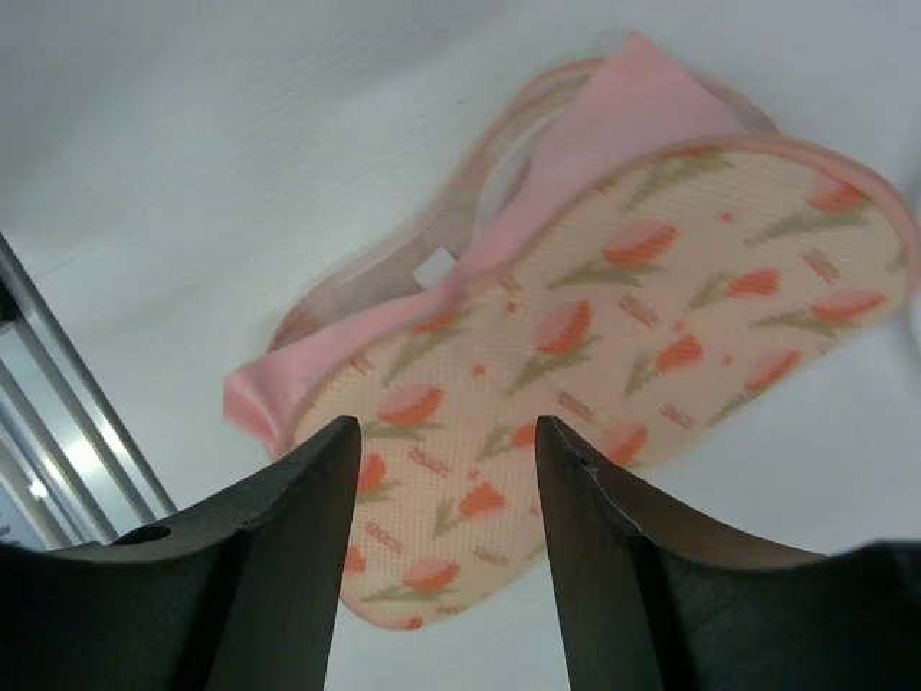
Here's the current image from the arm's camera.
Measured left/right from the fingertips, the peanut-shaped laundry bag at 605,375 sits 7.1 centimetres right.
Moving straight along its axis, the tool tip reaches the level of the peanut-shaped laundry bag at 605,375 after 7.8 centimetres.
